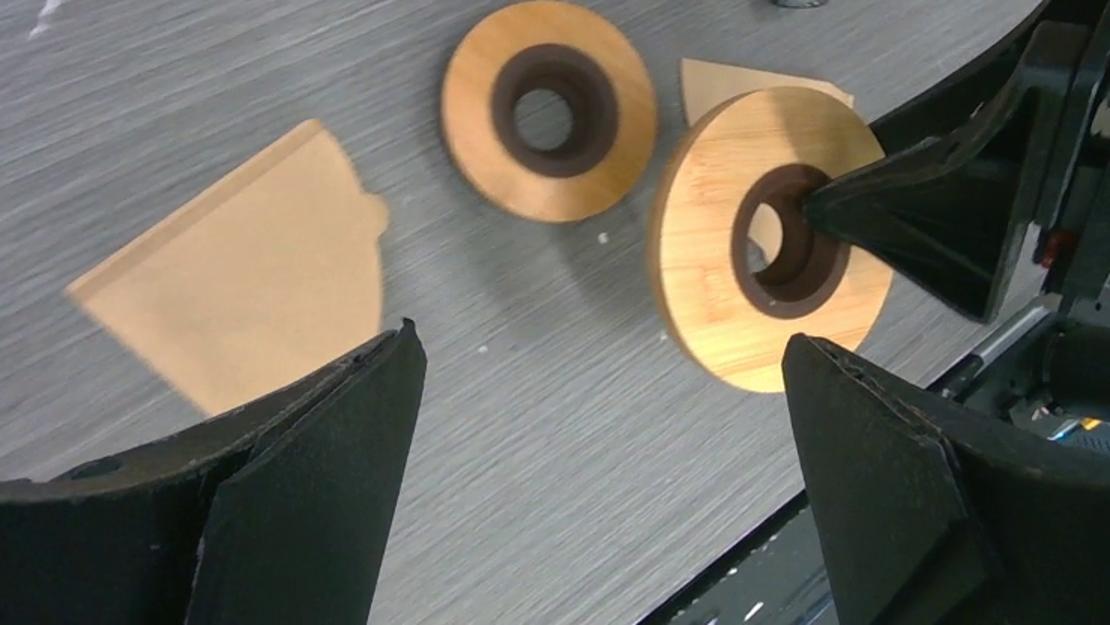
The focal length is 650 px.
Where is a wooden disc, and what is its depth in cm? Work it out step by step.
Location: (542, 45)
Edge pixels: (548, 2), (548, 221)
Span in pixels = 221 - 2 = 219 px
Actual span ≈ 9.9 cm
Depth = focal length · actual span / span in pixels = 650 · 9.9 / 219 = 29.4 cm
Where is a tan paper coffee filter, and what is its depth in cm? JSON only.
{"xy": [238, 295], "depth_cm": 27.0}
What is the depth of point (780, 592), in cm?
38.0
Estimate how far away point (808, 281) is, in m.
0.265
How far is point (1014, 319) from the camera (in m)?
0.448
